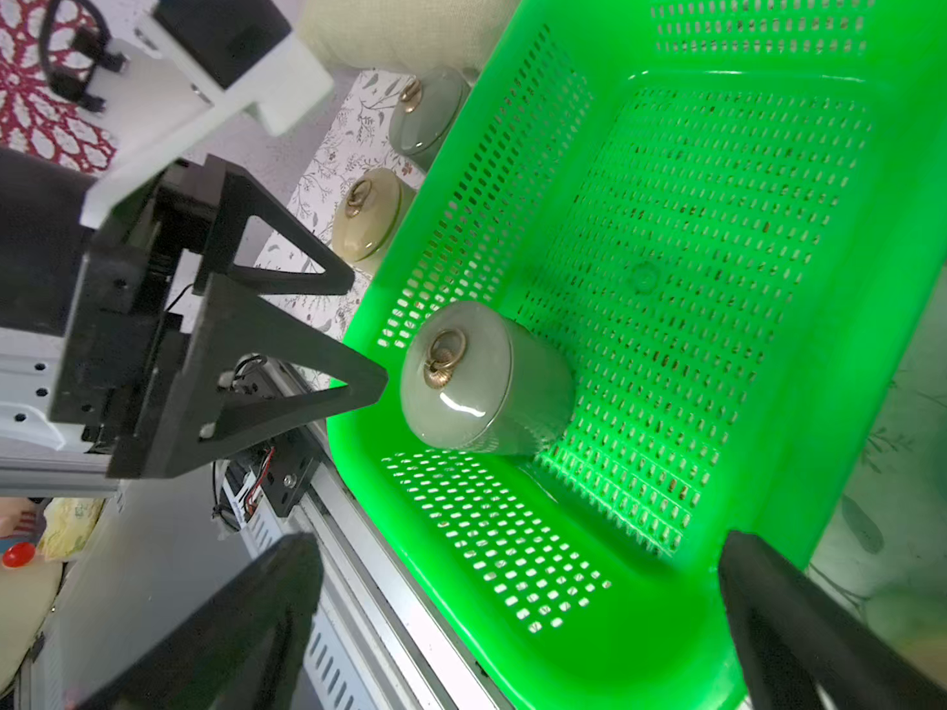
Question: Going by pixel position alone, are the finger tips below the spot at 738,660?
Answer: no

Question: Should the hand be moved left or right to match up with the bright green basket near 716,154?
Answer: right

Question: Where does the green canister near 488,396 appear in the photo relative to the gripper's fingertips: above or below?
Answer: above

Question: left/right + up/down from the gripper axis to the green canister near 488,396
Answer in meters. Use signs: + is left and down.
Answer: (0.018, 0.049)

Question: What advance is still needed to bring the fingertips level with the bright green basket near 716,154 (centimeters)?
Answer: 25.0

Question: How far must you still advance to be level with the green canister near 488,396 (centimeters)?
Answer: 12.3

